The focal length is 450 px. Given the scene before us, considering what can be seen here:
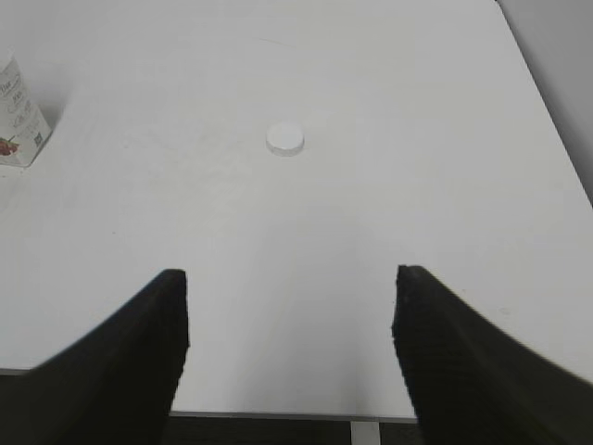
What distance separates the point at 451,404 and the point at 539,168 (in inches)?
18.06

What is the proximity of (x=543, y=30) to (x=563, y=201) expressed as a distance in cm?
25.6

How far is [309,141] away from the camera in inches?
19.25

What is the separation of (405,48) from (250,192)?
313mm

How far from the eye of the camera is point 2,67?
38.0 centimetres

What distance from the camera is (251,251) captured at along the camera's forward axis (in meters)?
0.40

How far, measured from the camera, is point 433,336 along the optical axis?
95 millimetres

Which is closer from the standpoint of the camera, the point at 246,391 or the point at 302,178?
the point at 246,391

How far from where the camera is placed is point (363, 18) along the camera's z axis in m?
0.64

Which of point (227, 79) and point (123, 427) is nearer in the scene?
point (123, 427)

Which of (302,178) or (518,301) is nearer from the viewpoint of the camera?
(518,301)

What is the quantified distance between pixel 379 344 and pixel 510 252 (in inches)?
6.11

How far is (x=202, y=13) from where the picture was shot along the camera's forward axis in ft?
2.07

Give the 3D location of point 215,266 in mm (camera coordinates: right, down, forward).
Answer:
(-72, 53, 392)

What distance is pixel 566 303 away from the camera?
386mm

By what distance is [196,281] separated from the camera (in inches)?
15.06

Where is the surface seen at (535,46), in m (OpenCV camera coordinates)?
(0.308, -0.207, 0.598)
